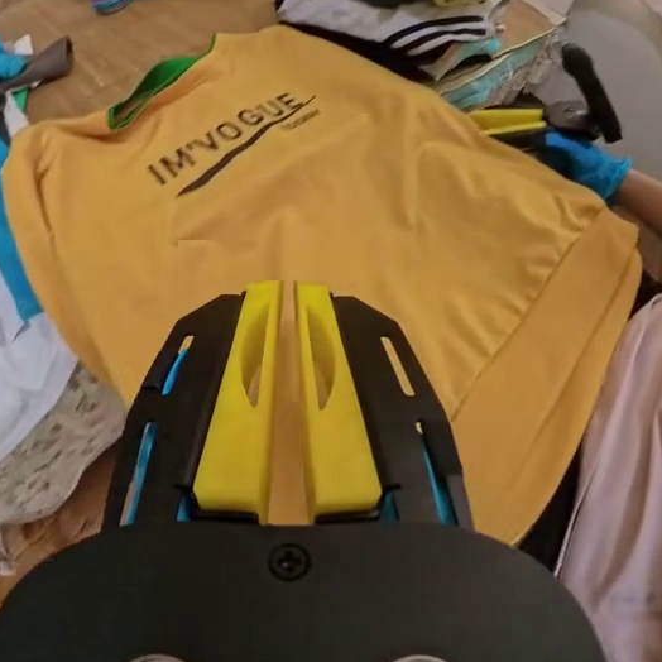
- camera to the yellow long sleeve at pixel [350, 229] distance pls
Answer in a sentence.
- The depth is 30.0 centimetres.
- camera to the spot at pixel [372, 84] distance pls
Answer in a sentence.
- The depth is 37.4 centimetres.
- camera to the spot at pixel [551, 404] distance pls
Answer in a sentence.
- The depth is 23.0 centimetres.
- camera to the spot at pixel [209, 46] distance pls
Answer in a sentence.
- The depth is 40.2 centimetres.
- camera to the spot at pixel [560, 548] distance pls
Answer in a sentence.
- The depth is 17.5 centimetres.
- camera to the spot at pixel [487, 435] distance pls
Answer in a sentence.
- The depth is 22.4 centimetres.
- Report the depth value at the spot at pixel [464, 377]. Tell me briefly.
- About 24.7 centimetres from the camera.
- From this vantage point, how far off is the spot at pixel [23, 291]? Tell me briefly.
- Looks like 24.1 centimetres.
